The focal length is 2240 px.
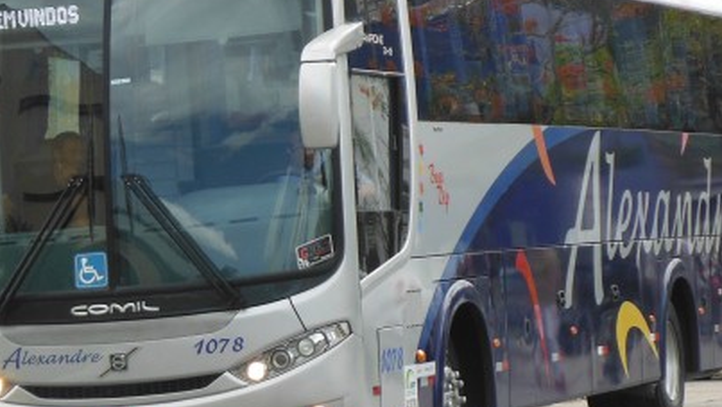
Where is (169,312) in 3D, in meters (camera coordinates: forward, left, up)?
(12.89, 1.11, -0.63)

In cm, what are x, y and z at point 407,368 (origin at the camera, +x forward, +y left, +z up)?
(1399, -29, -103)

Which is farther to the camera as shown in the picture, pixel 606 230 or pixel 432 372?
pixel 606 230

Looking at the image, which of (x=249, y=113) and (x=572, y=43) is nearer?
(x=249, y=113)

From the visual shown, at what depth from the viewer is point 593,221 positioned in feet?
58.8

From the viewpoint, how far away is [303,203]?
42.6 feet

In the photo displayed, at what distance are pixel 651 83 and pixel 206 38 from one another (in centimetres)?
734

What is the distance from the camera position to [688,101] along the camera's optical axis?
67.8 feet

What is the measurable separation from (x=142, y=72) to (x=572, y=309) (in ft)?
17.5

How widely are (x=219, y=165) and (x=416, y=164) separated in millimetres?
1856

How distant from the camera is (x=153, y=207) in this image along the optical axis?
12924mm

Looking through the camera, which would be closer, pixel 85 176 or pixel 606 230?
pixel 85 176

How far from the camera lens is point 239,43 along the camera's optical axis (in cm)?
1314

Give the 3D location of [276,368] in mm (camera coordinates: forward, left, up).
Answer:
(12933, 486, -952)

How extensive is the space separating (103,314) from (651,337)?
7356 mm

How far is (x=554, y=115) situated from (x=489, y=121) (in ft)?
4.90

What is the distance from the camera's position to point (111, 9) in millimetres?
13327

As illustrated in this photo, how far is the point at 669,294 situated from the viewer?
64.6 ft

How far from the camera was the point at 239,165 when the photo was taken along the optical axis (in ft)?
42.4

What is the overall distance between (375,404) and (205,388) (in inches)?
42.4

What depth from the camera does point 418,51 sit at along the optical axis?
1462cm
